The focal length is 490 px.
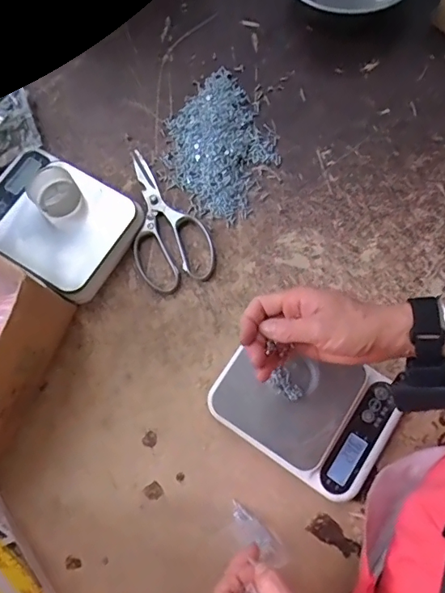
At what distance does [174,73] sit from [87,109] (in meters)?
0.137

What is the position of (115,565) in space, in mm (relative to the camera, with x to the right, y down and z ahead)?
(-113, 286, 538)

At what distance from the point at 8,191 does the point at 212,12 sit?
409mm

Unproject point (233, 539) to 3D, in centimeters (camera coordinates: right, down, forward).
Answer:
(1.2, 26.1, 53.8)

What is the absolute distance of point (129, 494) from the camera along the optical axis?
0.555 meters

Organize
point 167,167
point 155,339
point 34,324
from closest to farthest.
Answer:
1. point 34,324
2. point 155,339
3. point 167,167

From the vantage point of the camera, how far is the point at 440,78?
679 millimetres

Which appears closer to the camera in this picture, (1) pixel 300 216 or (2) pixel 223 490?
(2) pixel 223 490

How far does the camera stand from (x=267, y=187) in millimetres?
643

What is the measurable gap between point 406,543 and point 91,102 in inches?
26.33

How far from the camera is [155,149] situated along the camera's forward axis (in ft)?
2.197

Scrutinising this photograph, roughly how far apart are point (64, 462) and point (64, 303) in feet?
0.589

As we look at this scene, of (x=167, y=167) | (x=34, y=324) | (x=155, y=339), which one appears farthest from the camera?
(x=167, y=167)

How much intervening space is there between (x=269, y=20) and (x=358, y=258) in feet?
1.342

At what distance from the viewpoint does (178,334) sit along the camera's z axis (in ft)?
1.964

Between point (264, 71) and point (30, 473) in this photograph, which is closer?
point (30, 473)

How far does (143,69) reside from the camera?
712mm

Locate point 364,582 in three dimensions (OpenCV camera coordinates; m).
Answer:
(0.128, 0.256, 0.443)

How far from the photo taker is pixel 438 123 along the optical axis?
2.139ft

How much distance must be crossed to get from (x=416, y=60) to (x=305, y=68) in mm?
162

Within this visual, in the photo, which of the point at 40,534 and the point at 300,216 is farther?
the point at 300,216

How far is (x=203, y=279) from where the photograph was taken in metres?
0.614

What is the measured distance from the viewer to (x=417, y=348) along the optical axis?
420 millimetres
